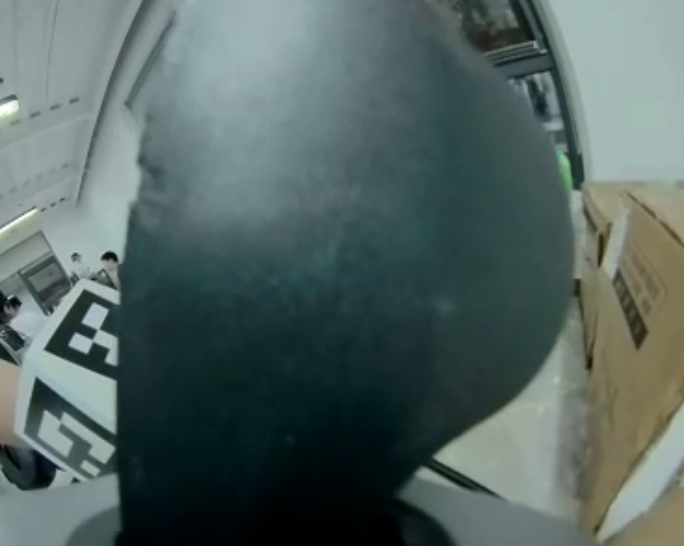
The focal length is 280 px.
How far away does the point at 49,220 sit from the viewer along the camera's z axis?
11.829 ft

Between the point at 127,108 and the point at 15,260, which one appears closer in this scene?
the point at 127,108

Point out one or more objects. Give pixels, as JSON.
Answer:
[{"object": "black nozzle", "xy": [324, 262]}]

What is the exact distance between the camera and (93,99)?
212.0 cm

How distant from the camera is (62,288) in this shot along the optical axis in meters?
3.860

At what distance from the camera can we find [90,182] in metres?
3.468

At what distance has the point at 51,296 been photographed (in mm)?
3680

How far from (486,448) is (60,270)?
6.770 metres

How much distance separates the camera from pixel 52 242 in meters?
3.638

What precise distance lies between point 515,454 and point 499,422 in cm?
12.7

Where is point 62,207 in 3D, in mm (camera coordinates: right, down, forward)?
(-5318, -1557, 3790)

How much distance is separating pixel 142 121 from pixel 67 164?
2239 mm

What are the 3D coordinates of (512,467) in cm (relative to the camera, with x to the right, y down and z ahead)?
(53.2, 53.3, 68.3)

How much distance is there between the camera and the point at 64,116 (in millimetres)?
1977

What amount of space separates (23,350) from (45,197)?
16.382ft

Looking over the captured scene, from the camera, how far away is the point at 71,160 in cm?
308.7

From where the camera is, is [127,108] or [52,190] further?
[52,190]
